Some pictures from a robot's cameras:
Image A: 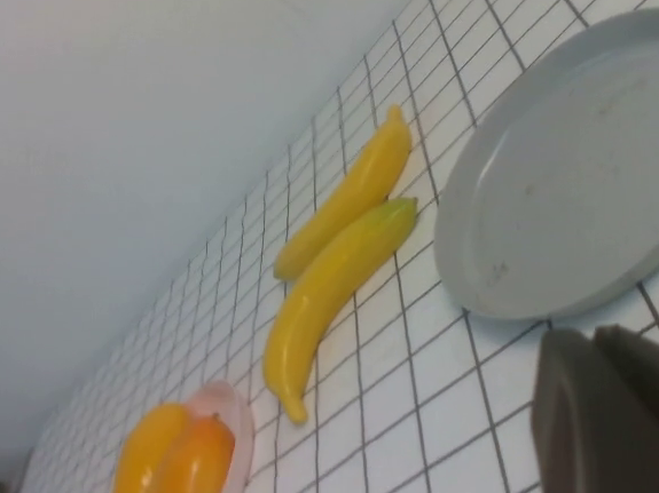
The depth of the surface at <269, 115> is 82.2 centimeters.
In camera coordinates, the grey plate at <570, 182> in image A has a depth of 39.1 centimeters.
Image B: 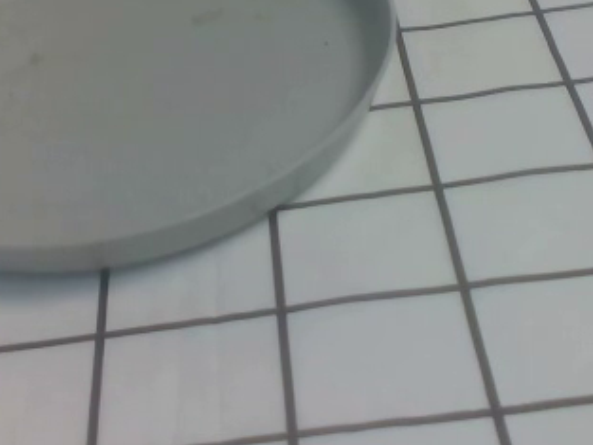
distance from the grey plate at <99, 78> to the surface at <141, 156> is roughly 4.7 centimeters
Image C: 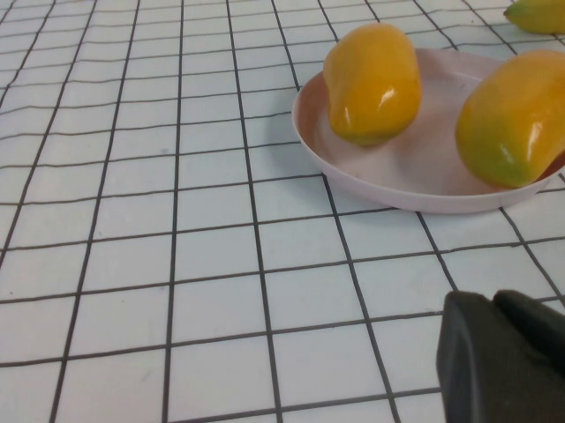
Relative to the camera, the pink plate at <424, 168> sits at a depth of 34.7 centimeters.
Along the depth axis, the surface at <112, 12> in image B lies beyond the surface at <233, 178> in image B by 7.4 centimeters.
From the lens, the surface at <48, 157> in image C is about 38.3 centimeters away.
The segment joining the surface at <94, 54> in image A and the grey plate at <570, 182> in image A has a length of 55.8 centimeters.
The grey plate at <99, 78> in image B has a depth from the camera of 38.9 centimeters.
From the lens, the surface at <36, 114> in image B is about 37.9 centimeters away.
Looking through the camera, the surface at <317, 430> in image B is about 27.8 centimeters away.
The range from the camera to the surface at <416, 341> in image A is 44.1 centimeters.
